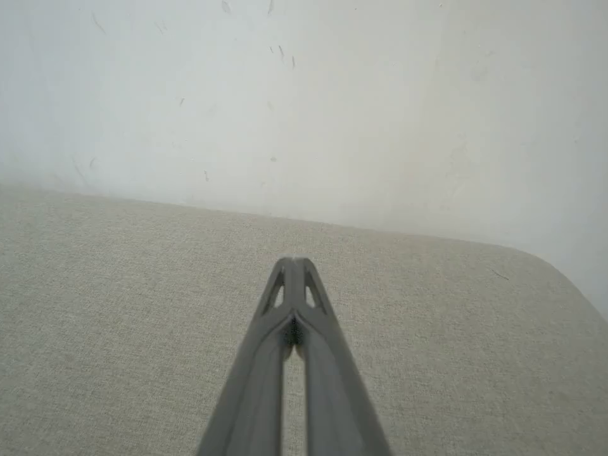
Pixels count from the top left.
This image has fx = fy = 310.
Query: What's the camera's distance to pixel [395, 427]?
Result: 0.218 m
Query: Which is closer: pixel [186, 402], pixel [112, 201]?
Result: Pixel [186, 402]
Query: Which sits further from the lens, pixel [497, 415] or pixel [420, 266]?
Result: Pixel [420, 266]
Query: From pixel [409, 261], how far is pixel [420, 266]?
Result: 0.014 m
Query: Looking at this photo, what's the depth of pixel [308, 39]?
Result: 0.434 m
